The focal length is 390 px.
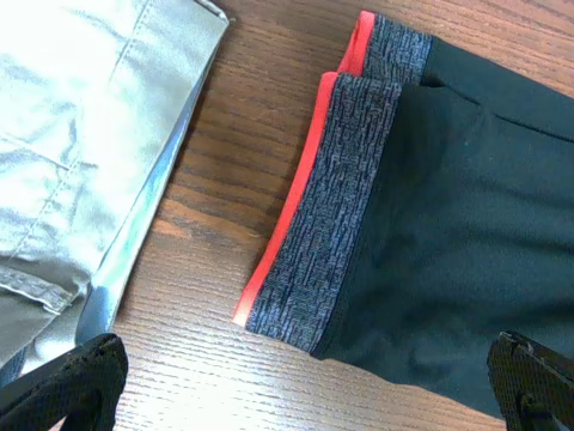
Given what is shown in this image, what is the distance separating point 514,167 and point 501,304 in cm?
8.7

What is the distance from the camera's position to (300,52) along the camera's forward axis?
0.241 metres

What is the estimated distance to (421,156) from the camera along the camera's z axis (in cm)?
23.6

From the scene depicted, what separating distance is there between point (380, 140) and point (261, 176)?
0.247ft

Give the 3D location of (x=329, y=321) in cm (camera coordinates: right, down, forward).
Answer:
(2.5, 6.1, 22.2)

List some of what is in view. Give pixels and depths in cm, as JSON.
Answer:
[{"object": "waistband", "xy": [330, 216], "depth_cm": 22.8}]

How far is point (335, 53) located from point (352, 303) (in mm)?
154

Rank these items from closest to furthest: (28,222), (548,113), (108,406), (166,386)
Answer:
(108,406), (28,222), (166,386), (548,113)

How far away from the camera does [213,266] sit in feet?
0.739

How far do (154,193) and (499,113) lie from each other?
216 millimetres

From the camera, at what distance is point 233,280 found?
225 millimetres

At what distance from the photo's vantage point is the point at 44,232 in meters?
0.186

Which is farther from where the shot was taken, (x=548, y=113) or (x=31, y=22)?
(x=548, y=113)

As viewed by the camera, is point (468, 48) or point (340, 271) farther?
point (468, 48)

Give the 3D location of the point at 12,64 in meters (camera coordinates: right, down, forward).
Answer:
(-0.132, -0.073, 0.194)

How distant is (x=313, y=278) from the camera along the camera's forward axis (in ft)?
0.727

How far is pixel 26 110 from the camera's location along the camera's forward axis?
0.193 metres

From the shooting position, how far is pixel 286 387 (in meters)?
0.222
